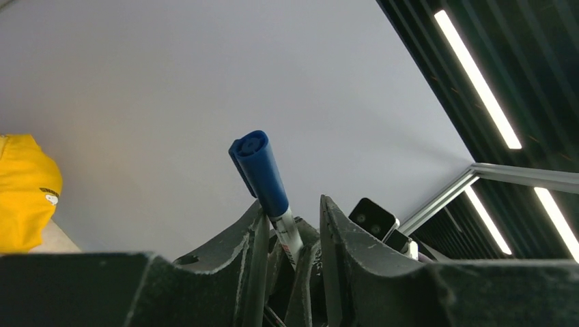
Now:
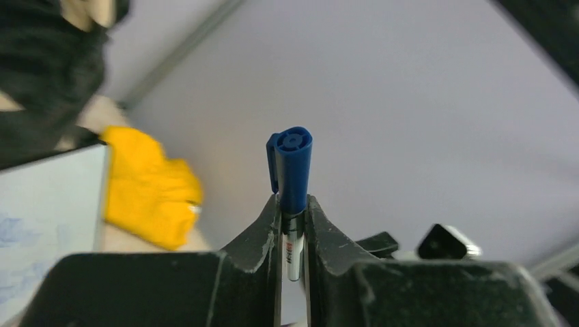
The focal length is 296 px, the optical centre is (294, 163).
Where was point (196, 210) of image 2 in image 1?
[55, 200]
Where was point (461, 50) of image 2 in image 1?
[348, 36]
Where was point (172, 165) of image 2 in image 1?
[12, 143]
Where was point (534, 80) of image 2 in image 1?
[401, 69]
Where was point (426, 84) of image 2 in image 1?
[317, 64]
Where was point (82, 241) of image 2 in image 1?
out of view
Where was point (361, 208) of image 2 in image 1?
hidden
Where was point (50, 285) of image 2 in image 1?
on the gripper
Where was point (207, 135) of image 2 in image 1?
[66, 106]
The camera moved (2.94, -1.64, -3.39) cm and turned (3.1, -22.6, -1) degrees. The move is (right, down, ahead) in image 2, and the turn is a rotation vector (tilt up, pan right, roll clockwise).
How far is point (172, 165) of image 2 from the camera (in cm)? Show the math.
Match in image 1: (12, 143)
Lens distortion: small
Corrected for the turn = (12, 143) rotated by (-3.1, 22.6, 1) degrees = (181, 159)
Shift in x = 181 − 172 = 9 px, too small to triangulate
Estimated depth ≈ 78.6 cm
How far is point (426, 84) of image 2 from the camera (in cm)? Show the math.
Match in image 1: (317, 64)
Lens distortion: small
Corrected for the turn = (317, 64) rotated by (-3.1, 22.6, 1) degrees = (445, 73)
Shift in x = 445 − 426 = 19 px
Pixels from centre = 445 − 294 = 151 px
Depth = (focal length × move right − pixels from centre × move ahead) ÷ shift = (296 × 2.94 − 151 × (-3.39)) ÷ 19 = (870.24 − (-511.89)) ÷ 19 = 1382.13 ÷ 19 = 72.7 cm
